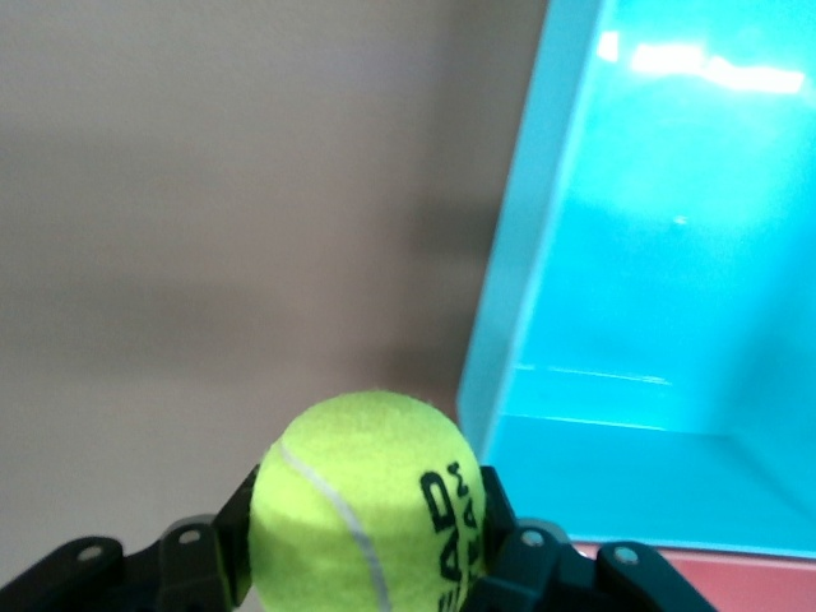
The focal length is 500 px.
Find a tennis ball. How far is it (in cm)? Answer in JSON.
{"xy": [366, 509], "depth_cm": 11.4}
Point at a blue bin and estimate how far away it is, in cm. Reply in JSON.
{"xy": [639, 389], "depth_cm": 35.2}
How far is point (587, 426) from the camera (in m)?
0.36
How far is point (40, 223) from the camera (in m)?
0.28
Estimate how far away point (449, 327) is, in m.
0.32
